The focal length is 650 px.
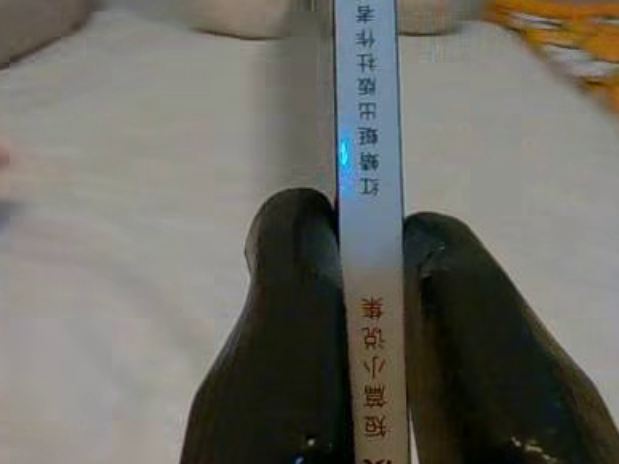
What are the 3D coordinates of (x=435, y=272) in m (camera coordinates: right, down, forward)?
(0.015, 0.005, 0.078)

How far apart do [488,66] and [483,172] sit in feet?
1.160

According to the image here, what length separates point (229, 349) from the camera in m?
0.070

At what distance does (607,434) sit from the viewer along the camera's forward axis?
64 millimetres

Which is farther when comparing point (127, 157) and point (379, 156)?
point (127, 157)

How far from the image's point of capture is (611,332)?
39.5 cm

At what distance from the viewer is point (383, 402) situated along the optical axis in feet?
0.284

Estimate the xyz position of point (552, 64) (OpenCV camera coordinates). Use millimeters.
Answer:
(341, -234, 897)

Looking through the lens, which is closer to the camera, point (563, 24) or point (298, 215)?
point (298, 215)

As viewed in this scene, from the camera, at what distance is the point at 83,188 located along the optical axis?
1.802ft

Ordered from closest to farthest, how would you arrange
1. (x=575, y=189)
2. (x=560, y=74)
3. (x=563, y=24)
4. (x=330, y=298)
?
(x=330, y=298), (x=575, y=189), (x=560, y=74), (x=563, y=24)

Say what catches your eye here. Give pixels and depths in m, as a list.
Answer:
- thin book [360,47]: 0.089 m

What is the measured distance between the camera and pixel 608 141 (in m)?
0.659

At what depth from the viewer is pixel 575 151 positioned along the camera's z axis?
64.0cm

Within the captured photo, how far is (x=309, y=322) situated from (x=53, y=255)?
16.71 inches

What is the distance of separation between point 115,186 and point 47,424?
270 millimetres

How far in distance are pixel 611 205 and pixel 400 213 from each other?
1.676 feet

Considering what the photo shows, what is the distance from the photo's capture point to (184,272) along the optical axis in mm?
441
